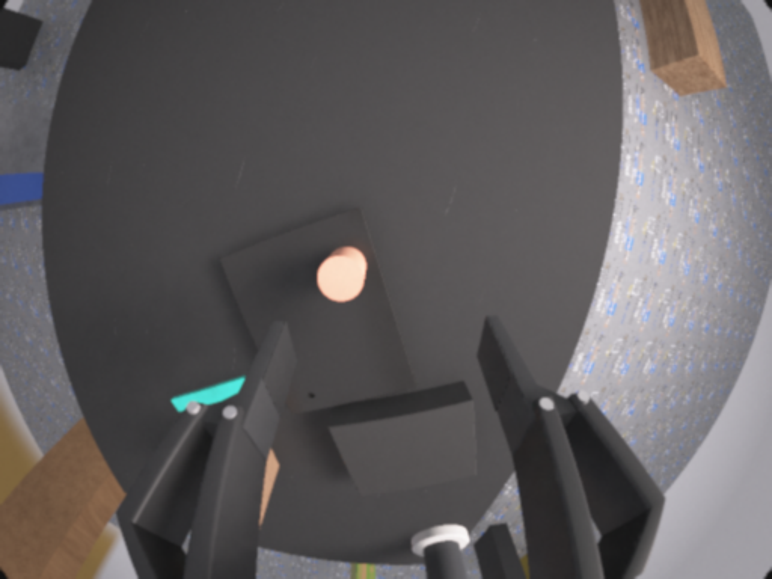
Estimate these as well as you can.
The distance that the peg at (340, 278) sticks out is 1.5 in.
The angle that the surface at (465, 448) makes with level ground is 0 degrees.
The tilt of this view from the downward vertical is 16 degrees.
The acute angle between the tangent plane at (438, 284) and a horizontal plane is 0 degrees.
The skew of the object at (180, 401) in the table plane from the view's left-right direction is 21 degrees.
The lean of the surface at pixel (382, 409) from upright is 0 degrees.
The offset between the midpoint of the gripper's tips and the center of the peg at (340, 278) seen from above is 1.2 in.
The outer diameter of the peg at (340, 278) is 1.1 in.
